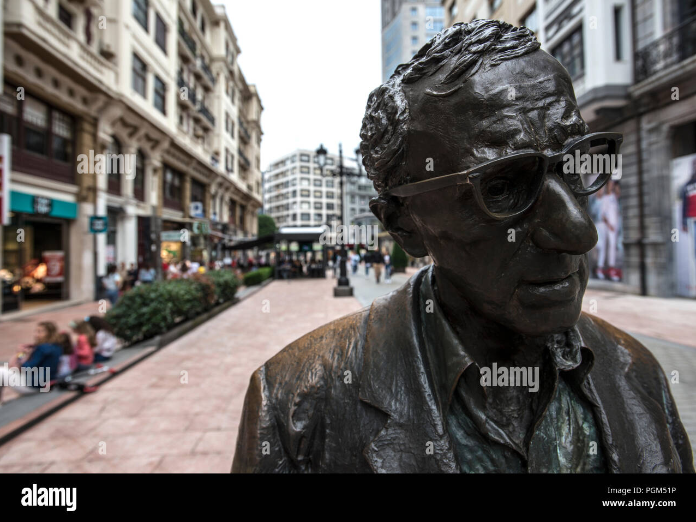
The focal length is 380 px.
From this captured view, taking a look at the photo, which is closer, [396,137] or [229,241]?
[396,137]

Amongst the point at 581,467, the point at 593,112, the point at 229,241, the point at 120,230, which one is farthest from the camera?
the point at 229,241

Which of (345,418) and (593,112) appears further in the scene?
(593,112)

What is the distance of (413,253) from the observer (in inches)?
43.4

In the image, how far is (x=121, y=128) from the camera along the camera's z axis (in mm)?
17000

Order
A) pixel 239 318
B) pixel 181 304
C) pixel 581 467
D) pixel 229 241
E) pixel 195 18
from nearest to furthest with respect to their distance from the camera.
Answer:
pixel 581 467
pixel 181 304
pixel 239 318
pixel 195 18
pixel 229 241

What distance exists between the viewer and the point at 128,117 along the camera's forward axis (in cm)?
1673

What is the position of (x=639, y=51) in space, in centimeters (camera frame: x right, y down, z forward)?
(974, -701, 1255)

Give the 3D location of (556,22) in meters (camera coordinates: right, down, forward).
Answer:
(7.77, -8.90, 14.03)

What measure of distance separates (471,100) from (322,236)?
1406 cm

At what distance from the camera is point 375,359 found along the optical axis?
3.35 ft

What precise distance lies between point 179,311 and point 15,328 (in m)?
5.00

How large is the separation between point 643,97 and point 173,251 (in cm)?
2316

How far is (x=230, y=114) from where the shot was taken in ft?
113

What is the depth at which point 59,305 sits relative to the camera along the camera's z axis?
43.4 ft

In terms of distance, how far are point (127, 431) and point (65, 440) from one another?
0.55 metres

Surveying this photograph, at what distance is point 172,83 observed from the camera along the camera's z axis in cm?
2145

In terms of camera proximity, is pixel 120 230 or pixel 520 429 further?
pixel 120 230

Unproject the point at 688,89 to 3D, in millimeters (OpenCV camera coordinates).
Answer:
(10232, -5167, 11298)

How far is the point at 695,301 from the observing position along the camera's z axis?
1129 cm

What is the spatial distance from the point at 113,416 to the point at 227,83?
34496 millimetres

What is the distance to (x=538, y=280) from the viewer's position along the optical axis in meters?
0.81
